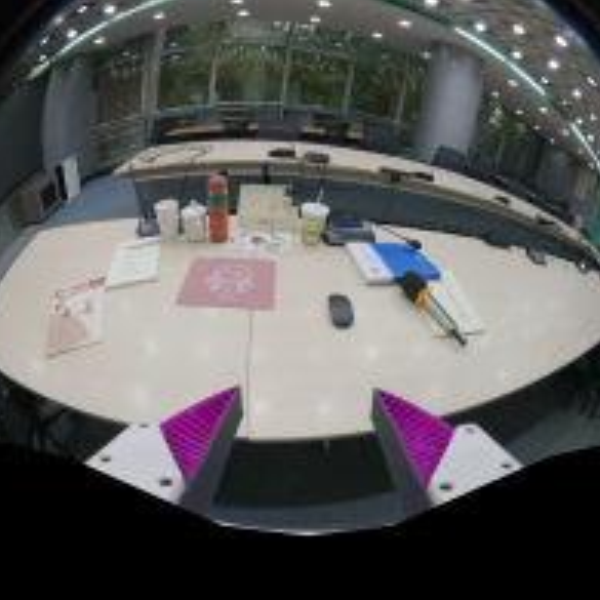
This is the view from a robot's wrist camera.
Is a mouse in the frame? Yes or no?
Yes.
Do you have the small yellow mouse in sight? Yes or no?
No.
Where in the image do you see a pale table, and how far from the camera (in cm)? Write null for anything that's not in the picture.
(x=272, y=364), 54.7 cm
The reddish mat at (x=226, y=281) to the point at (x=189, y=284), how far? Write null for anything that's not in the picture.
10.5 cm.
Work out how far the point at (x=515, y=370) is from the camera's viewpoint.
56.3 cm.
